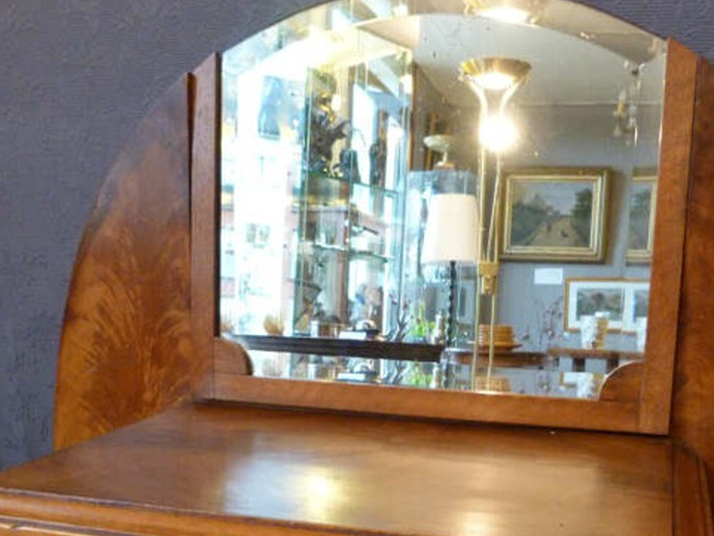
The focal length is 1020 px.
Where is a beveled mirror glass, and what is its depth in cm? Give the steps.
Pixel: (441, 191)
Edge pixels: (222, 209), (655, 173)
Size in the image = √((655 - 222)² + (209 - 173)²) = 434 px
Actual size ≈ 48.8 cm
Distance from the camera = focal length · actual size / size in the image = 1020 · 48.8 / 434 = 114.7 cm
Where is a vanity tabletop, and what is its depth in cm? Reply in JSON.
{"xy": [377, 486], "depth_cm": 90.1}
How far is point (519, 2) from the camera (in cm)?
112.4
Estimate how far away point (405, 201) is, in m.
1.154
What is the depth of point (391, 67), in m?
1.156
